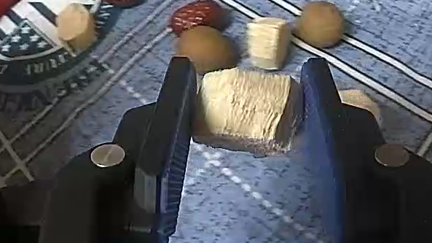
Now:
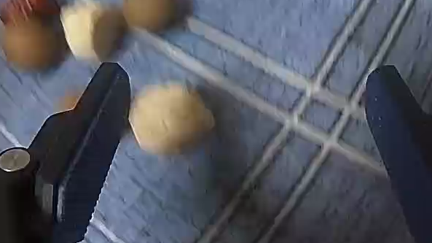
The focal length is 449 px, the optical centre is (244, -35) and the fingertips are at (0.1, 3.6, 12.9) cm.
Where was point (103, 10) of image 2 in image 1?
[284, 25]
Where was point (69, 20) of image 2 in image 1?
[250, 33]
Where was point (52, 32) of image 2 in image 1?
[226, 42]
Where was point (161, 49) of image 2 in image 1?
[329, 63]
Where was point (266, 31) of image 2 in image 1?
[416, 51]
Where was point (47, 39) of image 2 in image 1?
[221, 47]
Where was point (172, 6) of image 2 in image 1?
[342, 27]
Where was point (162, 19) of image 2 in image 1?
[333, 37]
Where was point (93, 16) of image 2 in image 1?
[276, 31]
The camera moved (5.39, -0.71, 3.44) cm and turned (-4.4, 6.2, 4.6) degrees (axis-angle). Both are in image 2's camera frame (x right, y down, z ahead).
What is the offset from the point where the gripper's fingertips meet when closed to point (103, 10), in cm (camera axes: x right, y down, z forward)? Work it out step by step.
Match in image 1: (284, 25)
Lens distortion: small
With the camera's turn undone = (284, 25) rotated by (4.4, -6.2, -4.6) degrees = (238, -11)
Shift in x = 238 - 103 = 135 px
Pixels from centre = 238 - 244 = -6 px
Depth = (focal length × move right - pixels from centre × move ahead) / shift = (449 × 5.39 - (-6) × 3.44) / 135 = (2420.11 - (-20.64)) / 135 = 2440.75 / 135 = 18.1 cm
Right of the camera ≈ -5.9 cm
Down from the camera ≈ 1.9 cm
Offset = (right, down, depth) - fingertips = (-5.9, 1.9, 18.1) - (0.1, 3.6, 12.9) = (-6.0, -1.7, 5.2) cm
If I closed now, would that point be between the fingertips? no
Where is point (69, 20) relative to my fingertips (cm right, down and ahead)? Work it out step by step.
Match in image 1: (250, 33)
Lens distortion: too large to triangulate
Depth ≈ 16.9 cm
Right of the camera ≈ -7.0 cm
Down from the camera ≈ 2.2 cm
Offset = (right, down, depth) - fingertips = (-7.0, 2.2, 16.9) - (0.1, 3.6, 12.9) = (-7.1, -1.4, 4.0) cm
If I closed now, would that point be between the fingertips? no
